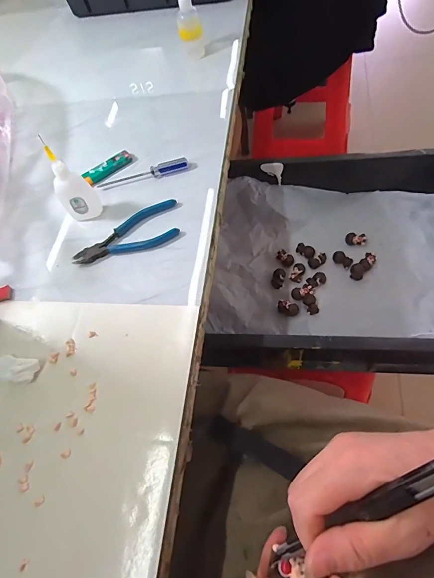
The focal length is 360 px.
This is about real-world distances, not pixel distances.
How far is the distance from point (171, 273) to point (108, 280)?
7.4cm

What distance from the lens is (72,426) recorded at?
0.330 metres

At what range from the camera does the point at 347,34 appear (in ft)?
3.907

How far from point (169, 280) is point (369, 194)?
1.784ft

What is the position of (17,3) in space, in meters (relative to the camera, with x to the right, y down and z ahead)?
(-0.482, -0.691, 0.870)

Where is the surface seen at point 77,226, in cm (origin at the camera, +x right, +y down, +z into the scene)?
(-18.1, -8.2, 46.8)

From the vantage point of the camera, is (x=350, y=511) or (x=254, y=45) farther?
(x=254, y=45)

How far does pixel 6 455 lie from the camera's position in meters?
0.324

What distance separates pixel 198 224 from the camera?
1.438 ft

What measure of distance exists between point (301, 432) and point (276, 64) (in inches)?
55.44

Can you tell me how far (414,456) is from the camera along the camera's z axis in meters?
0.222

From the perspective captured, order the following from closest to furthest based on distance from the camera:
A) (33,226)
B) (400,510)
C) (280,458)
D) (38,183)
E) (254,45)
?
(400,510), (280,458), (33,226), (38,183), (254,45)

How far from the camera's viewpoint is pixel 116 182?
496 millimetres

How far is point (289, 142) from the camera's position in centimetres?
140.9

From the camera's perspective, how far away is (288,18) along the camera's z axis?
4.059ft

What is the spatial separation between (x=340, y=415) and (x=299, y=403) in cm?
4.7

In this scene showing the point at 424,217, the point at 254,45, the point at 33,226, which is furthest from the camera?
the point at 254,45

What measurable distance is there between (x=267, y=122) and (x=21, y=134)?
3.270 ft

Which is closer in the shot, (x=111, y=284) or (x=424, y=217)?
(x=111, y=284)

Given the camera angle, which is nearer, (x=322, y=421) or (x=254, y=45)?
(x=322, y=421)

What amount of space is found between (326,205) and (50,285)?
573mm

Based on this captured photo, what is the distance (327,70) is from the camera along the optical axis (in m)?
1.327

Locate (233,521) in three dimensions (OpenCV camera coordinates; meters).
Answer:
(0.017, 0.232, 0.359)
